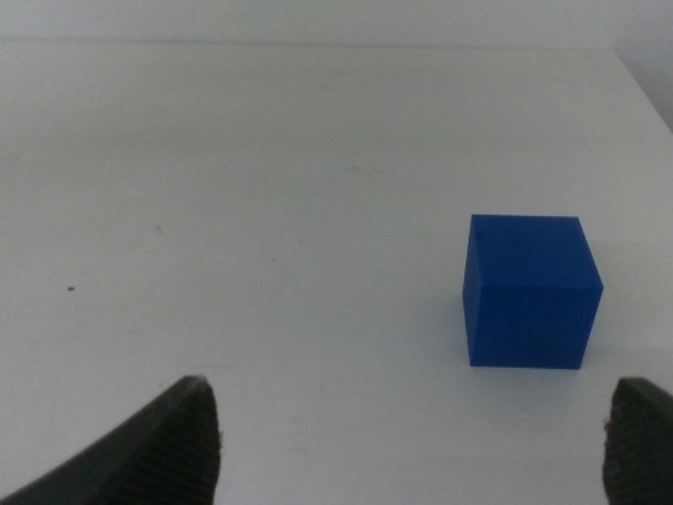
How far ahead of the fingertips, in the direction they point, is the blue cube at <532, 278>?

6.0 in

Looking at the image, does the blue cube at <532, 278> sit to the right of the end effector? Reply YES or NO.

YES

